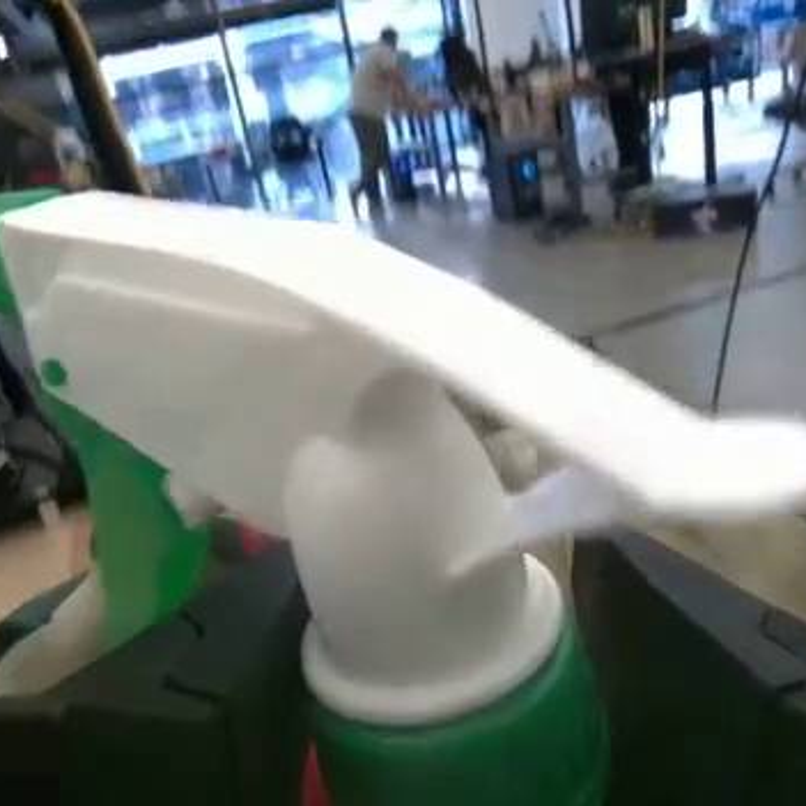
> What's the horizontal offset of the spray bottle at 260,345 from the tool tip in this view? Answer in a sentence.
The off-center distance of the spray bottle at 260,345 from the gripper centerline is 0.022 m to the left.
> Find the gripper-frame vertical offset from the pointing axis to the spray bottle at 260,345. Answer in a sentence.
The gripper's vertical error to the spray bottle at 260,345, expressed in its own frame, is 0.037 m up.
